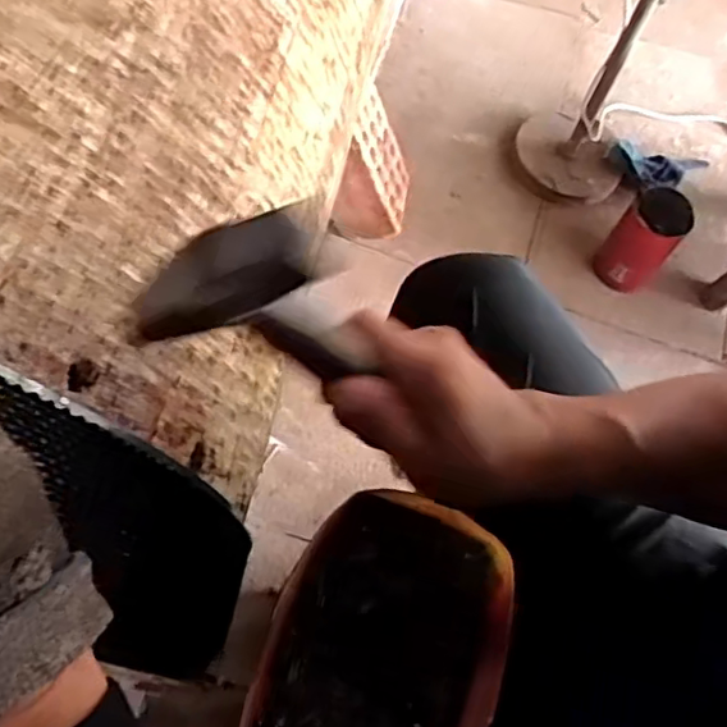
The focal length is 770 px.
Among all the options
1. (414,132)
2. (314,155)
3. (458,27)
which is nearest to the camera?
(314,155)

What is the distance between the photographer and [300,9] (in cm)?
48.9

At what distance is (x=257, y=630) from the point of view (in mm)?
871

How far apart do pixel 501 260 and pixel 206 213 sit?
0.933ft

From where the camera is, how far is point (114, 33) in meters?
0.36

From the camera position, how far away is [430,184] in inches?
45.57

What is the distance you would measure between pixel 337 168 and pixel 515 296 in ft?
0.56

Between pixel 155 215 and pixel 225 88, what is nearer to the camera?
pixel 155 215

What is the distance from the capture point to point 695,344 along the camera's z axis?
3.528ft

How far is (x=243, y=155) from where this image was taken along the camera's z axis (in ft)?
1.42

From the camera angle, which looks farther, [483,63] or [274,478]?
[483,63]

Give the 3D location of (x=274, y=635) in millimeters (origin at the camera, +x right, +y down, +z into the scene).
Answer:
(-54, 164, 470)

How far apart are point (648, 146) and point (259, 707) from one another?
1.08 metres

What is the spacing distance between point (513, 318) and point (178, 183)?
30.4cm

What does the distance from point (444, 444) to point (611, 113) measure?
1.03 m

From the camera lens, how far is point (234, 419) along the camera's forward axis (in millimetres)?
441

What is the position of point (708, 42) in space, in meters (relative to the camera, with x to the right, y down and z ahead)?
(0.605, -0.563, 1.346)

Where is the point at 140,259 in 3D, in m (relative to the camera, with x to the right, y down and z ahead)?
(-0.106, -0.050, 0.363)

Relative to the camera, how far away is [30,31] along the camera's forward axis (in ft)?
1.10

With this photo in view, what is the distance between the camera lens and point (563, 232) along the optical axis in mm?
1117

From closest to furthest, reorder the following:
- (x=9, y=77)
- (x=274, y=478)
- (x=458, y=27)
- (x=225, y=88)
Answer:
(x=9, y=77), (x=225, y=88), (x=274, y=478), (x=458, y=27)

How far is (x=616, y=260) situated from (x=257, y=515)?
1.968 feet

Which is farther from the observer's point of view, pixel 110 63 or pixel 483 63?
pixel 483 63
